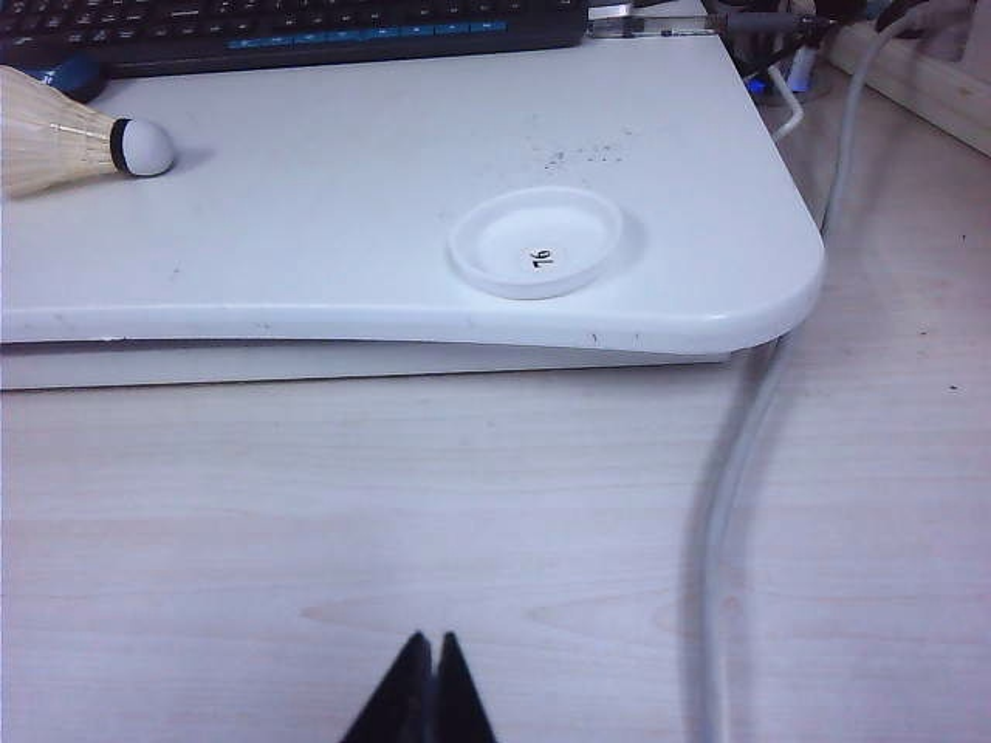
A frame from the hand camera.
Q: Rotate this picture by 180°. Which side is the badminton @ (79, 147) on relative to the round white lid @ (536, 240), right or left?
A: right
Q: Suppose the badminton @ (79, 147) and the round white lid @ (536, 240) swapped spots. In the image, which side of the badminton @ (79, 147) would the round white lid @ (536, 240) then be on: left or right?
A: left
